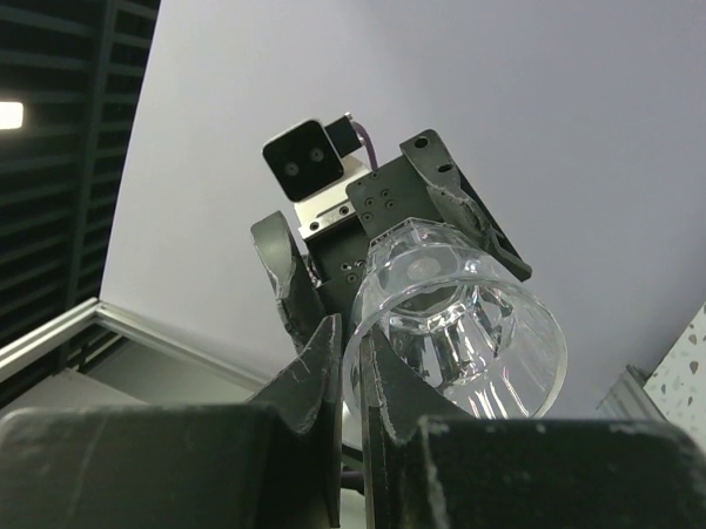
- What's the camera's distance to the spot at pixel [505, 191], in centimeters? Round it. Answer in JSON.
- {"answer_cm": 69}
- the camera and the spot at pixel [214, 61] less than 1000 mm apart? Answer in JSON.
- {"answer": true}
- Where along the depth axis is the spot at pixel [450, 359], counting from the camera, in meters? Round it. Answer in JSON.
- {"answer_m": 0.17}
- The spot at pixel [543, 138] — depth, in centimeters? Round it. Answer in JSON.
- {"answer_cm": 66}
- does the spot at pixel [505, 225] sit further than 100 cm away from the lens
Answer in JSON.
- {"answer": false}
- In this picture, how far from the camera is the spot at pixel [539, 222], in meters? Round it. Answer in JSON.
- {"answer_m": 0.70}
